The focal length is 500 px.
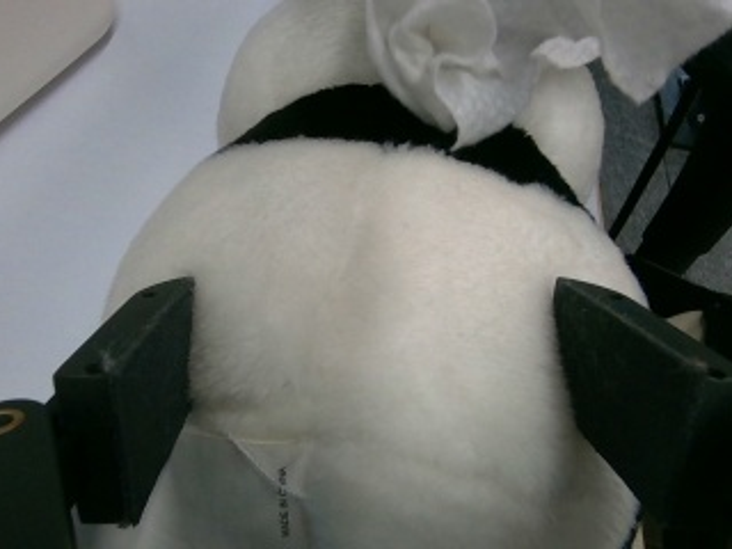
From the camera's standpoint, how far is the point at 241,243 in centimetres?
8.9

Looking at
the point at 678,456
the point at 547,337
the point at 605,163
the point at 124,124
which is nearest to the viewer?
the point at 678,456

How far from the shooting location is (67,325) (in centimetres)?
20.6

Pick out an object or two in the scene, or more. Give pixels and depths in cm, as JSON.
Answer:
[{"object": "panda", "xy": [371, 332], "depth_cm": 8.1}]

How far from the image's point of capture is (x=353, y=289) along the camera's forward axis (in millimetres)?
84

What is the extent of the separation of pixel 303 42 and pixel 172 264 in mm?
72

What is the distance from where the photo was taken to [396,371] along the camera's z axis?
3.14 inches

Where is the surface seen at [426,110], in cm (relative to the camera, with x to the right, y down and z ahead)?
(1.2, -3.4, 10.4)

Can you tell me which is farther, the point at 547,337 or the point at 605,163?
the point at 605,163

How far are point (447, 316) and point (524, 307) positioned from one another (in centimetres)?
1.6

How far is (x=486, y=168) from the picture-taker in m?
0.101

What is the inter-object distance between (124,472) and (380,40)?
9.4 centimetres

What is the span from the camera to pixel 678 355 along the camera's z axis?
0.066 m

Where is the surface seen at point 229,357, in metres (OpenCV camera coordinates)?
(-0.023, 0.014, 0.084)

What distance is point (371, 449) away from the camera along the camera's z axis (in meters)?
0.078

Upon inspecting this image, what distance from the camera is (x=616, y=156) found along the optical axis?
3.957ft

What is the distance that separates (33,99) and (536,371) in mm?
297

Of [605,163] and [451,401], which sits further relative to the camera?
[605,163]
